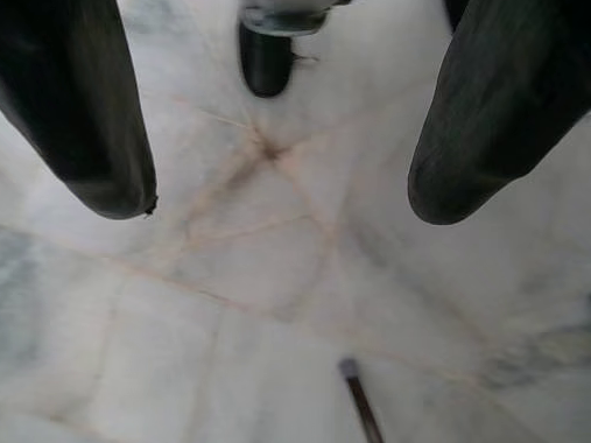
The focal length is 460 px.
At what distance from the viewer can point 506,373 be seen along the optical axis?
2.480 ft

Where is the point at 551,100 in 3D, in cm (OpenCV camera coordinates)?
(3.6, -1.7, 6.7)

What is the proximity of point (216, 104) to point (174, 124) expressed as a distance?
61 mm

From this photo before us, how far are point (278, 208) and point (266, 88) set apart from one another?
0.521 feet

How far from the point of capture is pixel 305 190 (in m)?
0.64

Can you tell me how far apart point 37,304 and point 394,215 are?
50.6cm

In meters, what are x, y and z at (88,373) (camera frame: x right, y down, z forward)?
(-0.289, 0.212, 0.613)

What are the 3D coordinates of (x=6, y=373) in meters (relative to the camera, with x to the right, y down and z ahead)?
(-0.399, 0.209, 0.599)

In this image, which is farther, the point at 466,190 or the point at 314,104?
the point at 314,104

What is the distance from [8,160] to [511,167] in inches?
25.67

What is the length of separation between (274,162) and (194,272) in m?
0.19

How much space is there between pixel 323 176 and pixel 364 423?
333 millimetres

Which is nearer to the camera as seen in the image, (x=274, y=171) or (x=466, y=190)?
(x=466, y=190)

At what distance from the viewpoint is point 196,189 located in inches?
24.22

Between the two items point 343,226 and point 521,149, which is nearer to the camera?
point 521,149

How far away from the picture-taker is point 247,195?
0.62 m

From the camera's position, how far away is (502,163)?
75mm

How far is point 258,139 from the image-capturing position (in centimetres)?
62.1

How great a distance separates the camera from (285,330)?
64.5 centimetres

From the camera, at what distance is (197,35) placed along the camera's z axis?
0.60 metres

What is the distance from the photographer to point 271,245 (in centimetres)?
63.5
